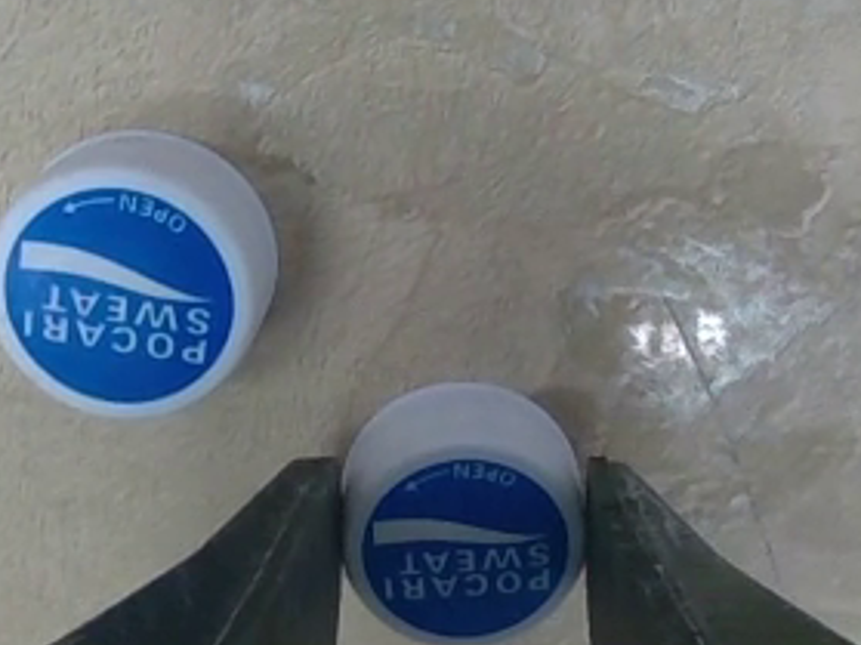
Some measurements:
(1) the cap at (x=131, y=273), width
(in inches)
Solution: The cap at (x=131, y=273) is approximately 1.2 inches in width.
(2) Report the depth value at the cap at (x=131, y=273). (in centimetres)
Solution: From where the picture was taken, the cap at (x=131, y=273) is about 12.8 centimetres away.
